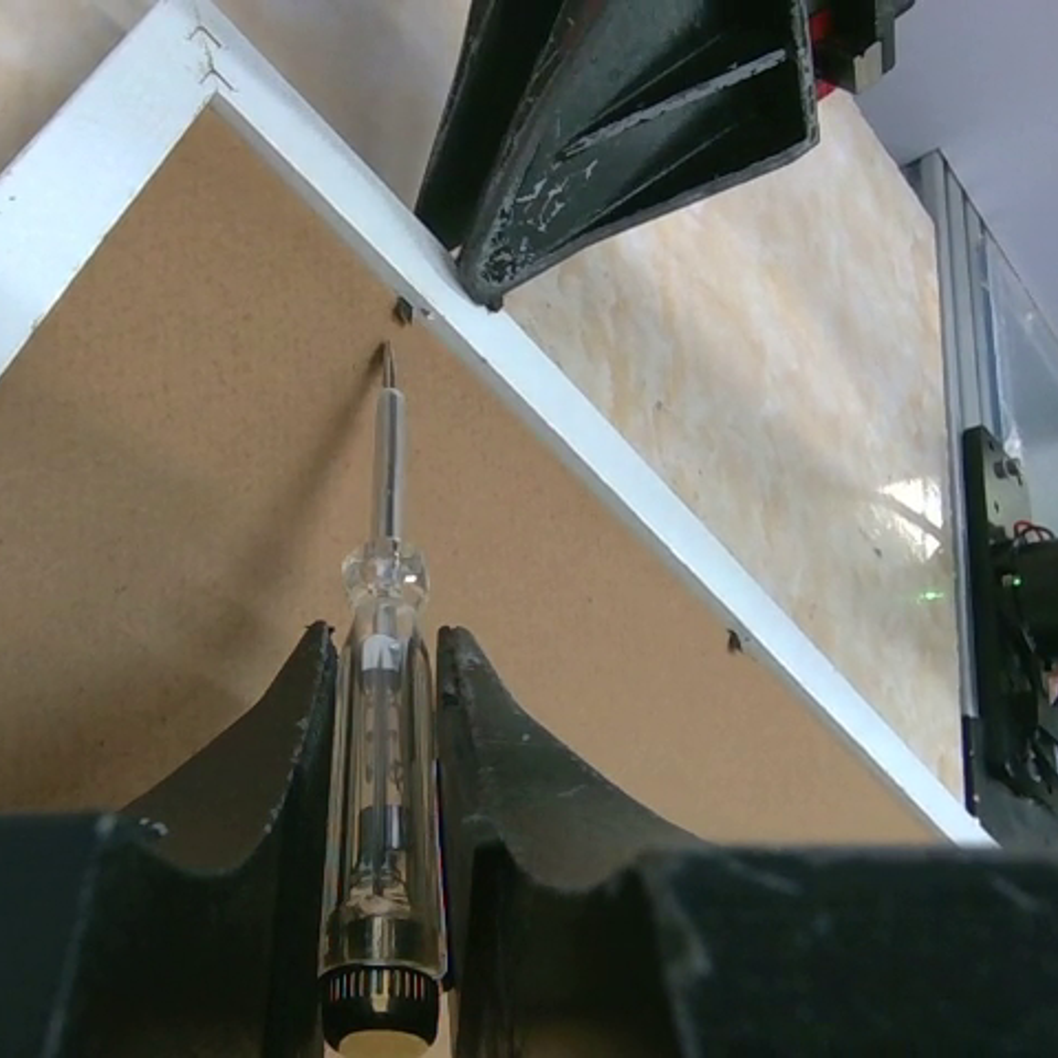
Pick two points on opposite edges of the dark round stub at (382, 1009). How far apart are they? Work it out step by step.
Real size ≈ 1.1 cm
Endpoints: (322, 1009), (437, 1009)
Apparent size = 437 − 322 = 115 px
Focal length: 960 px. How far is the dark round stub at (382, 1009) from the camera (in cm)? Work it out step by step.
Depth = focal length × real size ÷ apparent size = 960 × 1.1 ÷ 115 = 9.2 cm
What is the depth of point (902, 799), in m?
0.326
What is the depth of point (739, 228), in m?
0.393
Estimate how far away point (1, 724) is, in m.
0.136
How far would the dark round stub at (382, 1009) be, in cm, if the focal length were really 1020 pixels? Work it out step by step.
Depth = focal length × real size ÷ apparent size = 1020 × 1.1 ÷ 115 = 9.8 cm
